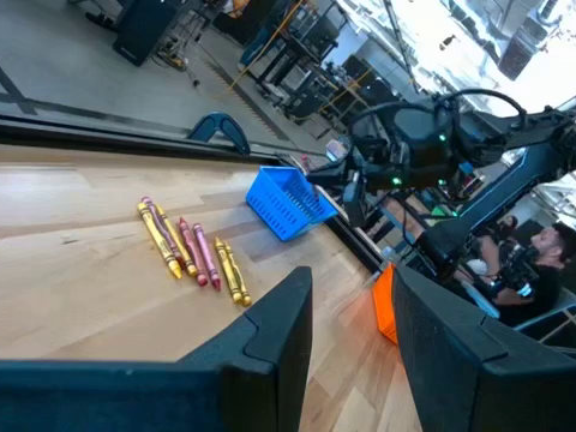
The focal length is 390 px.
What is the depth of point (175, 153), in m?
0.517
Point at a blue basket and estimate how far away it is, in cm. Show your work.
Location: (291, 209)
Edges: (258, 174), (312, 227)
Apparent size = sqrt((312 - 258)^2 + (227 - 174)^2) = 76 px
True size ≈ 10.7 cm
Distance from the camera = focal length * true size / apparent size = 390 * 10.7 / 76 = 54.9 cm
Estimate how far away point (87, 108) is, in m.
2.114
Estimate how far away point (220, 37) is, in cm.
495.0
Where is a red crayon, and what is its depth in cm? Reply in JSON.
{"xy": [190, 241], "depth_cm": 39.5}
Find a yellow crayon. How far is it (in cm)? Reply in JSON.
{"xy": [144, 210], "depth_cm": 37.8}
